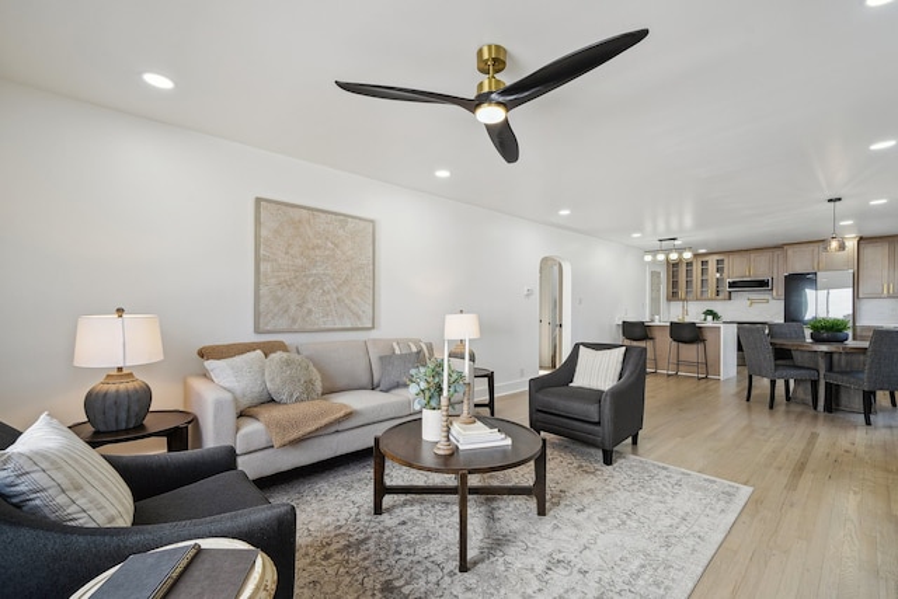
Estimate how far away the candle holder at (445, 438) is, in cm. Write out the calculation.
Edge pixels: (447, 393), (437, 455)
Actual size ≈ 31.7 cm
Apparent size = √((447 − 437)² + (455 − 393)²) = 63 px
Focal length ≈ 400 px
Distance = focal length × actual size / apparent size = 400 × 31.7 / 63 = 201.3 cm
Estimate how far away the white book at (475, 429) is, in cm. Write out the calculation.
Edge pixels: (450, 430), (497, 429)
Actual size ≈ 25.6 cm
Apparent size = √((497 − 450)² + (430 − 429)²) = 47 px
Distance = focal length × actual size / apparent size = 400 × 25.6 / 47 = 217.9 cm
